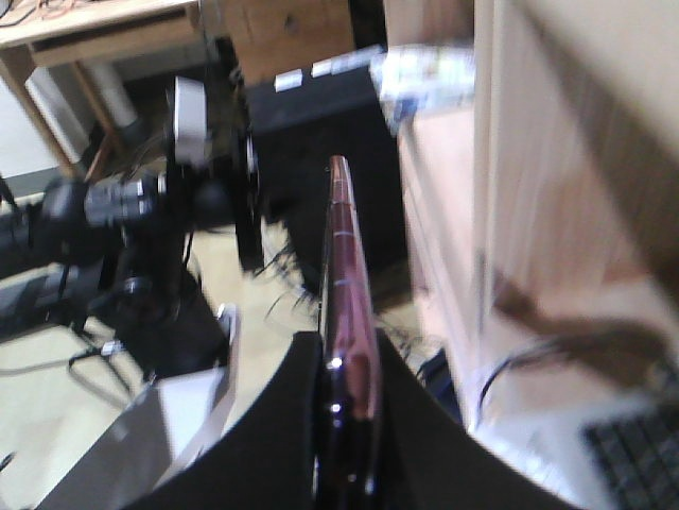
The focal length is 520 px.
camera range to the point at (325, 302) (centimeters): 11.1
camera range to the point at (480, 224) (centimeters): 48.0
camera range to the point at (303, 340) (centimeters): 10.9
